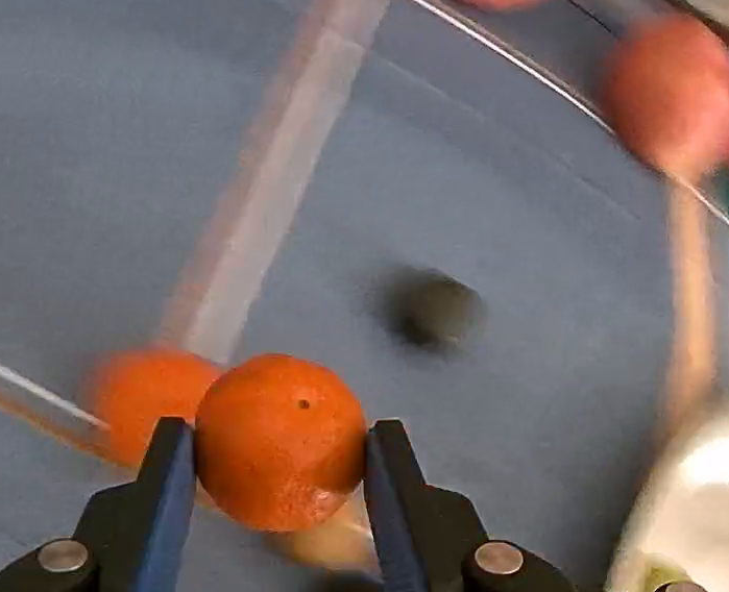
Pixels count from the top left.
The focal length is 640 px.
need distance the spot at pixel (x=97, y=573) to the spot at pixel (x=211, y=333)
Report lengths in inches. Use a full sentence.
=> The segment joining the spot at pixel (x=97, y=573) and the spot at pixel (x=211, y=333) has a length of 4.7in.
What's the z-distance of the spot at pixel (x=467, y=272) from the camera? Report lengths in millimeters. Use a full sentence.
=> The camera is separated from the spot at pixel (x=467, y=272) by 235mm.
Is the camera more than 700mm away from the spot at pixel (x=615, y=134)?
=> no
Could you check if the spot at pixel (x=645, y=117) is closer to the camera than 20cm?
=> no
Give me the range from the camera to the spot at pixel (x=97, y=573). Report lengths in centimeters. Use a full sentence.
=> The z-distance from the camera to the spot at pixel (x=97, y=573) is 7.3cm.
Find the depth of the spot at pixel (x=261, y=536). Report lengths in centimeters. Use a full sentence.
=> Looking through the camera, the spot at pixel (x=261, y=536) is about 17.9cm away.
